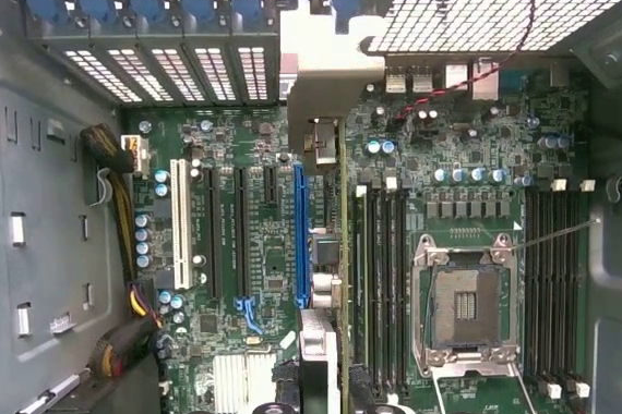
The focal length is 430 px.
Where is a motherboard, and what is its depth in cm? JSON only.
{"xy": [461, 180], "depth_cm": 30.1}
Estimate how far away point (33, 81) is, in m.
0.190
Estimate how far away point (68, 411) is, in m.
0.187
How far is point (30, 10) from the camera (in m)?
0.182
